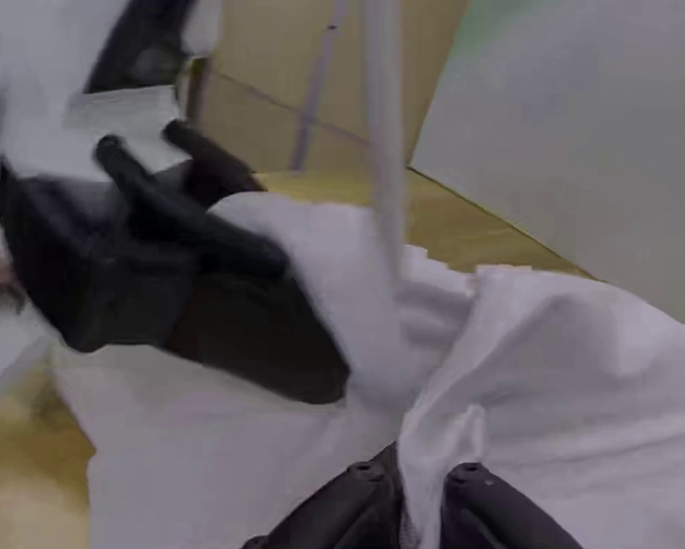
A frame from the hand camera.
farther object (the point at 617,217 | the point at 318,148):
point at 318,148
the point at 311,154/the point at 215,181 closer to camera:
point at 215,181
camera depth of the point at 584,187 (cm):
54.0
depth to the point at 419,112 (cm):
76.7
